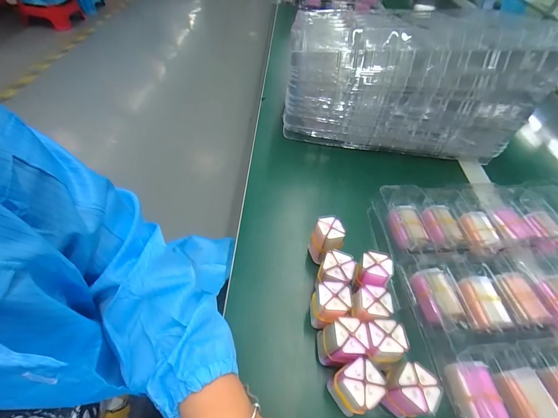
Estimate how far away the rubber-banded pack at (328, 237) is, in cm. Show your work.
Endpoints: (334, 215), (318, 264)
Real size ≈ 6.7 cm
Size in the image = sqrt((334 - 318)^2 + (264 - 215)^2) = 52 px
Focal length ≈ 270 px
Depth = focal length * real size / size in the image = 270 * 6.7 / 52 = 34.8 cm
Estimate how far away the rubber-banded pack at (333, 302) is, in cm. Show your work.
Endpoints: (321, 281), (321, 329)
Real size ≈ 5.3 cm
Size in the image = 329 - 281 = 48 px
Depth = focal length * real size / size in the image = 270 * 5.3 / 48 = 29.8 cm
